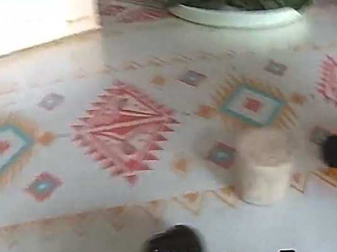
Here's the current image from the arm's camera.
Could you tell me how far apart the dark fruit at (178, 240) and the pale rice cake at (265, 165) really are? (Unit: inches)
Looks like 2.3 in.
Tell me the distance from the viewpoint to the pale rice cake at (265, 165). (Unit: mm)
197 mm.
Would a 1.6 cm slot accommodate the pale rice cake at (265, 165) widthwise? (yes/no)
No
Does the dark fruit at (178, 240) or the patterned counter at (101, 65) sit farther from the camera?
I think the patterned counter.
